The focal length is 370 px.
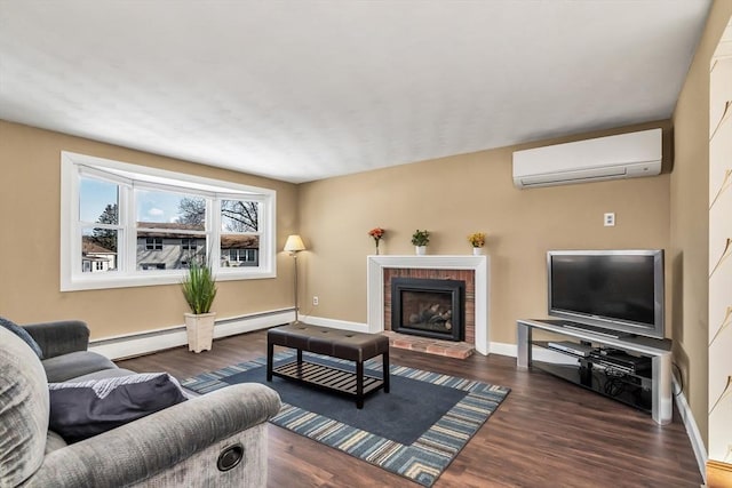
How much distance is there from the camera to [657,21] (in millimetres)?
1963

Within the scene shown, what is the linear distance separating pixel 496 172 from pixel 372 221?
6.05ft

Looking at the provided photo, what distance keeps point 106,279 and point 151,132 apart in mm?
1711

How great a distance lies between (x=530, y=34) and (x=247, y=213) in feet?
15.2

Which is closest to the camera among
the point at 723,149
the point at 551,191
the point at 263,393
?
the point at 263,393

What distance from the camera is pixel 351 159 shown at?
188 inches

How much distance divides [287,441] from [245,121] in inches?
105

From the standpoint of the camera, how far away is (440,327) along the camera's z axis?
476 centimetres

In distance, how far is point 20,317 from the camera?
3.46 metres

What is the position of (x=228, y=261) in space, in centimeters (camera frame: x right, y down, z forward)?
(-203, 25, 551)

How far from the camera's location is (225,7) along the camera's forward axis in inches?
72.3

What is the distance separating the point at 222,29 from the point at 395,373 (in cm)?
308

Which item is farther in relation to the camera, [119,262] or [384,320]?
[384,320]

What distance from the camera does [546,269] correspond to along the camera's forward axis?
13.1 ft

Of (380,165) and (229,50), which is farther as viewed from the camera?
(380,165)

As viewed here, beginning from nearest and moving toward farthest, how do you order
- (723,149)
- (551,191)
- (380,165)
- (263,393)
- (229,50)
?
(263,393) → (723,149) → (229,50) → (551,191) → (380,165)

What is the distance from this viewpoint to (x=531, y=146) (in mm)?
4055

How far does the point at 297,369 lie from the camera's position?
3.56 m

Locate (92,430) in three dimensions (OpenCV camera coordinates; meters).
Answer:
(-0.86, 0.59, 1.18)

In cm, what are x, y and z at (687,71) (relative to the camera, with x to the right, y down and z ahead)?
(214, -115, 248)

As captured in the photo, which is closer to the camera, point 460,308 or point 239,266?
point 460,308

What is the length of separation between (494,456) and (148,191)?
15.1ft

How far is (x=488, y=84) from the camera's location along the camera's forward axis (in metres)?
2.69
